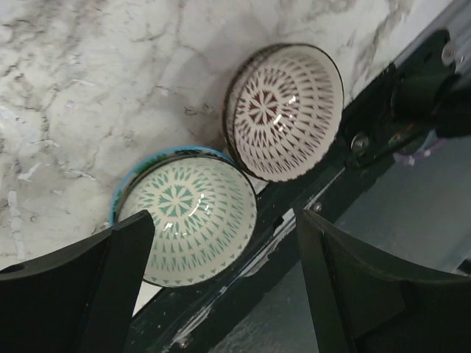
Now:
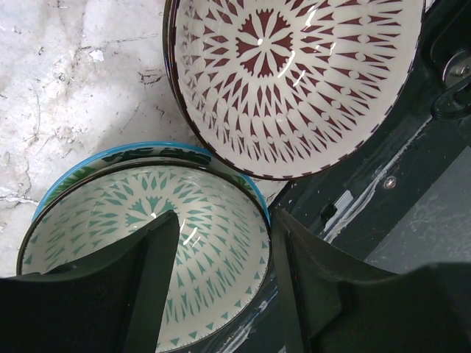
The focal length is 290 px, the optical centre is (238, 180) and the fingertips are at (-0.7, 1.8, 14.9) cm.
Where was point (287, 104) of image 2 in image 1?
[269, 142]
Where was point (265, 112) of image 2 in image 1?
[257, 145]
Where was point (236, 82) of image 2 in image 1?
[245, 125]
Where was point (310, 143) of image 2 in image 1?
[281, 166]
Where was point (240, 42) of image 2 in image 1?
[251, 104]
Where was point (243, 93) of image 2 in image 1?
[247, 131]
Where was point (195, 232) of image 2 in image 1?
[201, 213]
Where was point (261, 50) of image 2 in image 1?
[260, 110]
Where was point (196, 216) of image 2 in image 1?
[204, 202]
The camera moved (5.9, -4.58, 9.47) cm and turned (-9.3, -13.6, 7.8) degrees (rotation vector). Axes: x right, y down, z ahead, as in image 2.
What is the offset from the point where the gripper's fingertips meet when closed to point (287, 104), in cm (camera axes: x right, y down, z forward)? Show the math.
Same point in image 1: (269, 142)
Lens distortion: small
Without the rotation = (269, 142) rotated by (9.3, 13.6, -7.8) degrees = (335, 80)
Parallax in x = 335 - 287 = 48 px
Pixels from centre = 335 - 238 = 97 px
Depth = (focal length * move right - pixels from centre * move ahead) / parallax = (290 * 5.9 - 97 * 9.47) / 48 = (1711 - 918.59) / 48 = 792.41 / 48 = 16.5 cm
Right of the camera = (x - centre x) * depth / focal length = (287 - 238) * 16.5 / 290 = 2.8 cm
Down from the camera = (y - centre y) * depth / focal length = (104 - 180) * 16.5 / 290 = -4.3 cm
Offset = (right, down, depth) - fingertips = (2.8, -4.3, 16.5) - (-0.7, 1.8, 14.9) = (3.5, -6.1, 1.6) cm
Is that point where the fingertips would close? no
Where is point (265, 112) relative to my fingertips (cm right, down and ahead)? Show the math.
Same point in image 1: (257, 145)
Lens distortion: small
Without the rotation = (257, 145) rotated by (9.3, 13.6, -7.8) degrees = (322, 86)
Parallax in x = 322 - 265 = 57 px
Pixels from centre = 322 - 238 = 84 px
Depth = (focal length * move right - pixels from centre * move ahead) / parallax = (290 * 5.9 - 84 * 9.47) / 57 = (1711 - 795.48) / 57 = 915.52 / 57 = 16.1 cm
Right of the camera = (x - centre x) * depth / focal length = (265 - 238) * 16.1 / 290 = 1.5 cm
Down from the camera = (y - centre y) * depth / focal length = (112 - 180) * 16.1 / 290 = -3.8 cm
Offset = (right, down, depth) - fingertips = (1.5, -3.8, 16.1) - (-0.7, 1.8, 14.9) = (2.2, -5.6, 1.2) cm
Is that point where the fingertips would close? no
